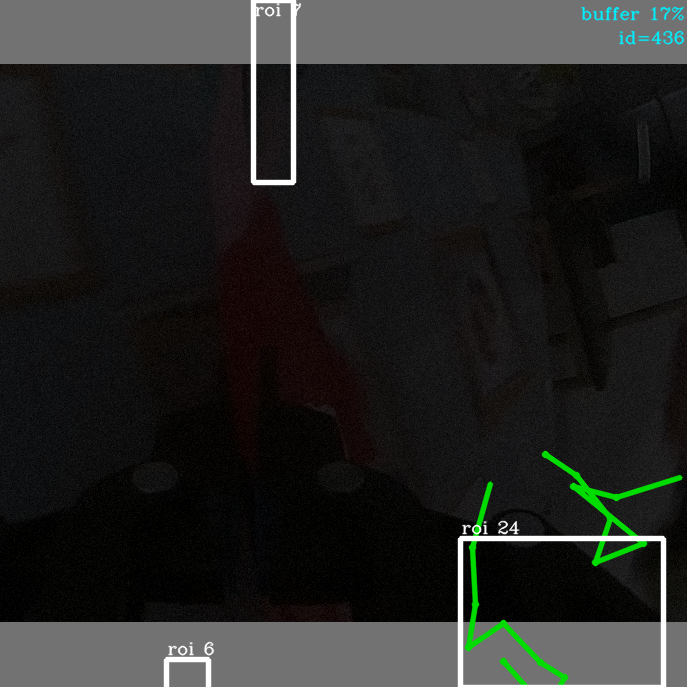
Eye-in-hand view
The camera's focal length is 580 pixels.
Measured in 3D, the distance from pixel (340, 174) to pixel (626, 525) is 62.1 inches.
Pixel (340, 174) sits 10.3 inches from the camera.
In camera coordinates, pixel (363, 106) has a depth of 11.9 inches.
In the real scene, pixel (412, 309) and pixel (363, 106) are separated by 4.5 inches, point to point.
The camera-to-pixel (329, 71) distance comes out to 10.9 inches.
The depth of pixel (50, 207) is 5.1 inches.
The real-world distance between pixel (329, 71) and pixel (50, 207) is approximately 7.7 inches.
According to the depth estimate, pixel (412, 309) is 11.5 inches from the camera.
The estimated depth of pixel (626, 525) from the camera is 57.4 inches.
